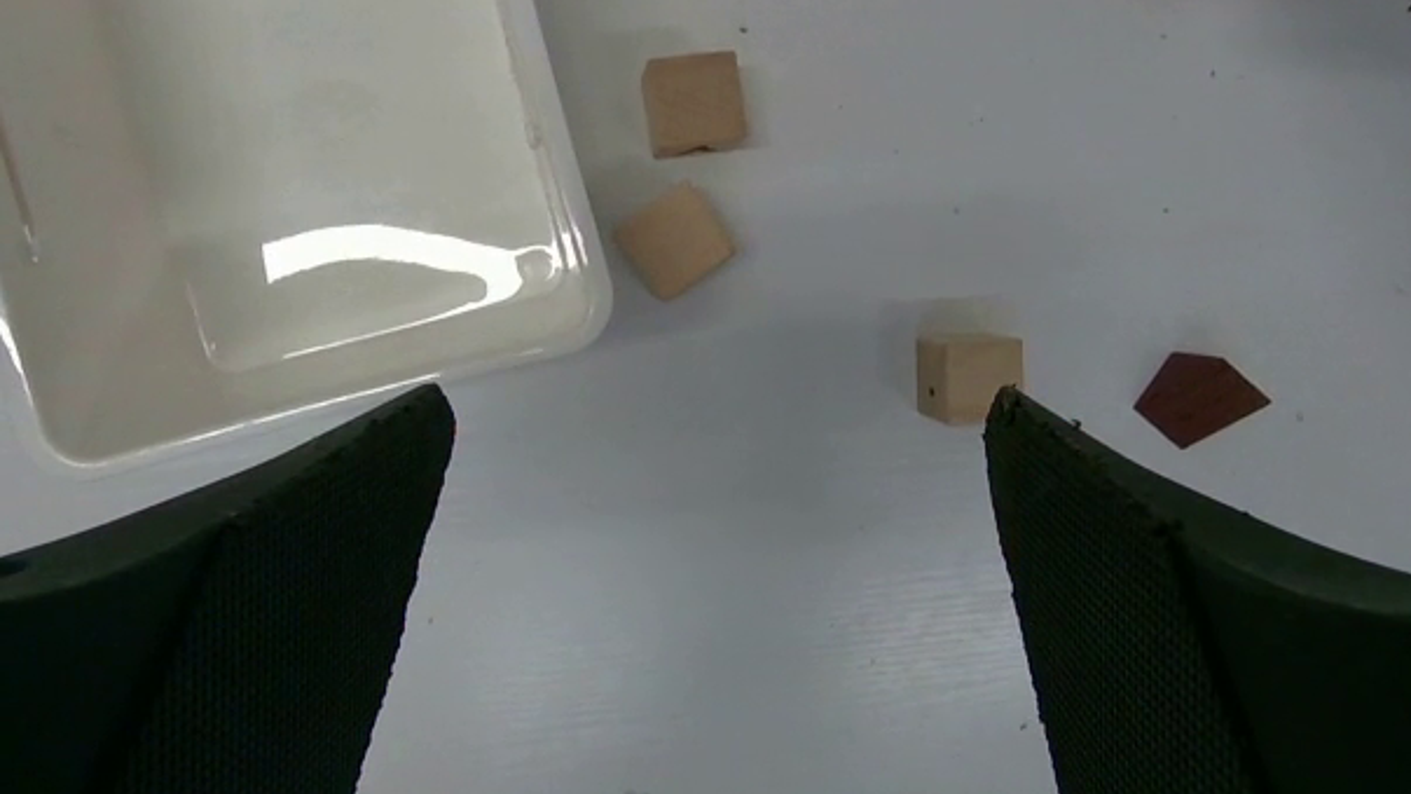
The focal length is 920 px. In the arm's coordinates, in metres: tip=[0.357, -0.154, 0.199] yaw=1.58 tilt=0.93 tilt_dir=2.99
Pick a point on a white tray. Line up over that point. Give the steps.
White tray: pixel (293, 186)
Where the gripper would land: (624, 359)
Offset right in the picture ≈ -0.111 m
Offset up in the picture ≈ 0.058 m
Picture right, in the arm's axes = (cos(yaw), sin(yaw)) = (cos(1.58), sin(1.58)) = (-0.009, 1.000)
Picture up, in the arm's axes = (-sin(yaw), cos(yaw)) = (-1.000, -0.009)
Move = offset right × picture right + offset up × picture up = -0.111 × (-0.009, 1.000) + 0.058 × (-1.000, -0.009) = (-0.057, -0.112) m
Goal = tip + move = (0.357, -0.154) + (-0.057, -0.112) = (0.300, -0.266) m
Length of the move = √((-0.057)² + (-0.112)²) = 0.126 m
Lined up to begin with (within 0.02 m)? 0.126 ≥ 0.02, so no
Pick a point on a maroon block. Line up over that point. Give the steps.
Maroon block: pixel (1199, 394)
Where the gripper would land: (624, 359)
Offset right in the picture ≈ 0.221 m
Offset up in the picture ≈ -0.013 m
Picture right, in the arm's axes = (cos(yaw), sin(yaw)) = (cos(1.58), sin(1.58)) = (-0.009, 1.000)
Picture up, in the arm's axes = (-sin(yaw), cos(yaw)) = (-1.000, -0.009)
Move = offset right × picture right + offset up × picture up = 0.221 × (-0.009, 1.000) + (-0.013) × (-1.000, -0.009) = (0.011, 0.221) m
Goal = tip + move = (0.357, -0.154) + (0.011, 0.221) = (0.368, 0.067) m
Length of the move = √(0.011² + 0.221²) = 0.221 m
Lined up to begin with (within 0.02 m)? 0.221 ≥ 0.02, so no
